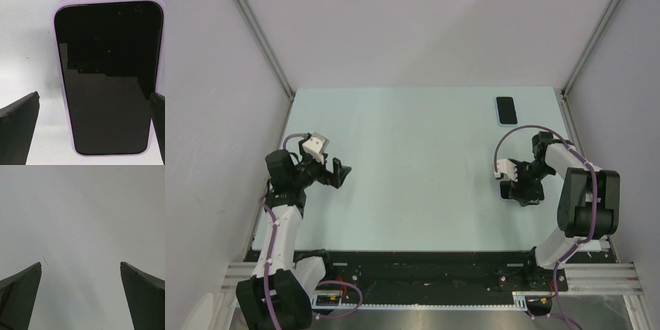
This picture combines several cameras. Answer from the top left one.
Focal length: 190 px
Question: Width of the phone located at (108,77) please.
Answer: The true width of the phone located at (108,77) is 7.1 cm.

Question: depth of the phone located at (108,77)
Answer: The phone located at (108,77) is at a depth of 14.7 cm.

